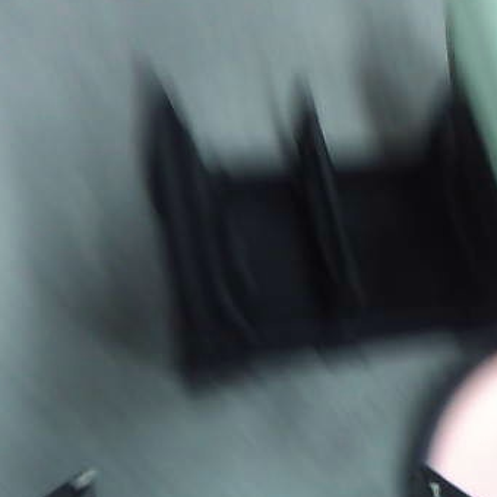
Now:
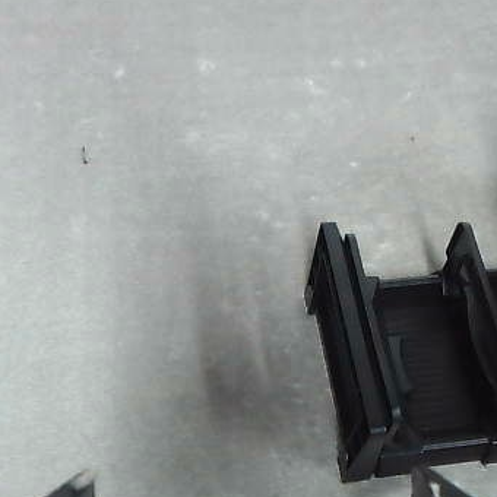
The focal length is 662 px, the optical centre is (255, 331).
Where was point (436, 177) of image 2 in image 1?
[287, 54]
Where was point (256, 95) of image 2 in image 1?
out of view
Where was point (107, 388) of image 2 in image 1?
out of view
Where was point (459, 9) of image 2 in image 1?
out of view
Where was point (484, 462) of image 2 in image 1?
[322, 356]
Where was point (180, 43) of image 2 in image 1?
out of view
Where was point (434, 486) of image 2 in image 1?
on the gripper
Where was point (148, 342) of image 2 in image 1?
out of view
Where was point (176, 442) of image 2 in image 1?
out of view
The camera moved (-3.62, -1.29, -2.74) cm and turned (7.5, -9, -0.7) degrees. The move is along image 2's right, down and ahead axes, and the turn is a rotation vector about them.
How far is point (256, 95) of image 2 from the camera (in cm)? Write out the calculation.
In image 1: out of view, so can't triangulate
Depth by eye ≈ 50.6 cm
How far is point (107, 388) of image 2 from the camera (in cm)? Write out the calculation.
In image 1: out of view, so can't triangulate
Depth by eye ≈ 38.9 cm
